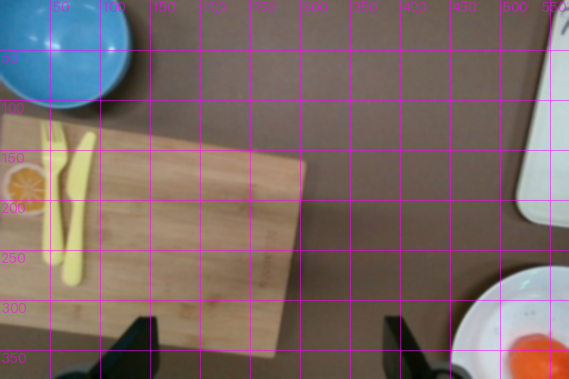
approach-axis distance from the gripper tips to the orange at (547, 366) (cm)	24.9
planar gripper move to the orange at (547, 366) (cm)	right 29.4; down 17.0
